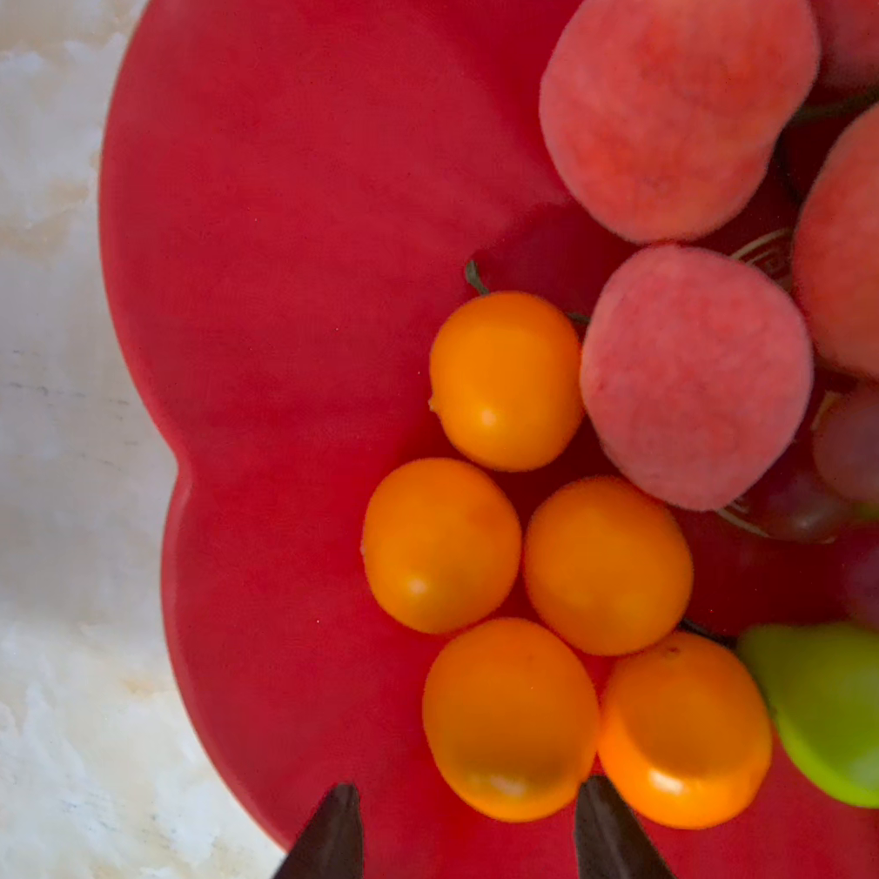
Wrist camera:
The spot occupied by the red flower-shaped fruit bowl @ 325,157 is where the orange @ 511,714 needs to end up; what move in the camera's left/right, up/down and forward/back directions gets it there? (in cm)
left: 3.4 centimeters, up: 9.5 centimeters, forward: 1.0 centimeters
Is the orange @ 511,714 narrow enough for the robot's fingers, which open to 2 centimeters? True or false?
false
